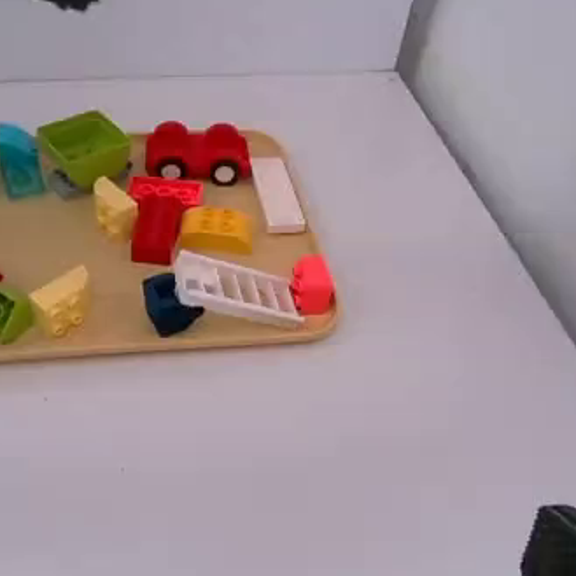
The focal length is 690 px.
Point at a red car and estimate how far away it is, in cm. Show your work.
Location: (179, 153)
Edge pixels: (146, 151), (247, 155)
Size in pixels = sqrt((247 - 146)^2 + (155 - 151)^2) = 101 px
Physical size ≈ 9.2 cm
Depth = focal length * physical size / size in pixels = 690 * 9.2 / 101 = 62.9 cm
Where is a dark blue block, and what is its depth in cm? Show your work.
Location: (170, 316)
Edge pixels: (145, 279), (186, 327)
Size in pixels = sqrt((186 - 145)^2 + (327 - 279)^2) = 63 px
Physical size ≈ 4.5 cm
Depth = focal length * physical size / size in pixels = 690 * 4.5 / 63 = 49.3 cm
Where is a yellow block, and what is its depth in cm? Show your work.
Location: (209, 228)
Edge pixels: (182, 225), (252, 233)
Size in pixels = sqrt((252 - 182)^2 + (233 - 225)^2) = 70 px
Physical size ≈ 5.7 cm
Depth = focal length * physical size / size in pixels = 690 * 5.7 / 70 = 56.2 cm
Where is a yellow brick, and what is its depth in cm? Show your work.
Location: (116, 210)
Edge pixels: (115, 186), (115, 237)
Size in pixels = 237 - 186 = 51 px
Physical size ≈ 4.2 cm
Depth = focal length * physical size / size in pixels = 690 * 4.2 / 51 = 56.8 cm
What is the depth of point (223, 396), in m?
0.47
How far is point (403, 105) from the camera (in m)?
0.76
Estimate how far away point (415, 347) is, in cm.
51.4
